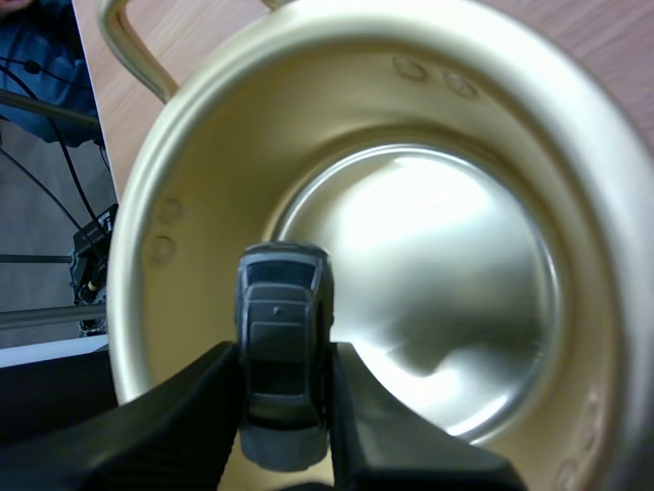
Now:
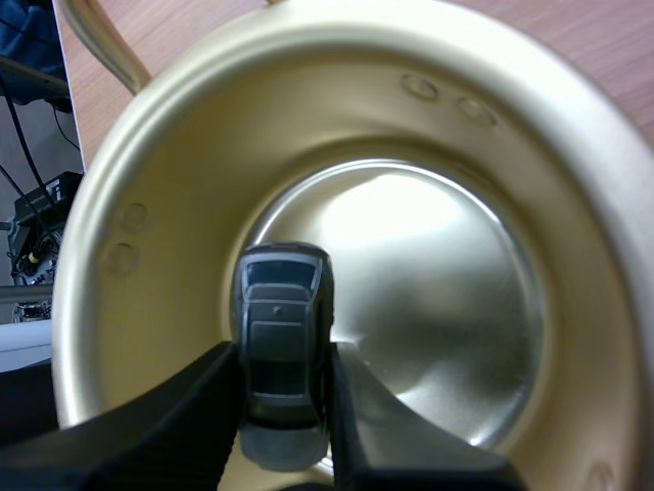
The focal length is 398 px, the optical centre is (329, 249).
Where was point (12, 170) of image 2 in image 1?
[70, 208]
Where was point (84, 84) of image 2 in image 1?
[110, 111]
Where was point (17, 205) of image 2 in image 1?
[76, 238]
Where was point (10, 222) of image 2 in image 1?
[71, 255]
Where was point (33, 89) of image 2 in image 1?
[81, 131]
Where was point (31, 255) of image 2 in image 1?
[90, 283]
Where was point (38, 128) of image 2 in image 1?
[89, 168]
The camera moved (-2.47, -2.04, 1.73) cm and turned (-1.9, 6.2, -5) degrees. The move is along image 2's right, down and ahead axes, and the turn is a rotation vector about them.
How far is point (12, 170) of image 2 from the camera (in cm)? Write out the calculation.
Match in image 1: (70, 208)
Lens distortion: small
Without the rotation = (70, 208) rotated by (1.9, -6.2, 5) degrees = (8, 164)
Parallax in y = 164 - 170 = -6 px, too small to triangulate
Depth ~ 134.4 cm
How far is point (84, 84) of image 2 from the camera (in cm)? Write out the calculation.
Match in image 1: (110, 111)
Lens distortion: small
Without the rotation = (110, 111) rotated by (1.9, -6.2, 5) degrees = (62, 64)
Parallax in x = 62 - 84 = -22 px
Pixels from centre = 62 - 329 = -267 px
Depth = (focal length * move right - pixels from centre * move ahead) / parallax = (398 * (-2.47) - (-267) * 1.73) / (-22) = (-983.06 - (-461.91)) / (-22) = -521.15 / (-22) = 23.7 cm
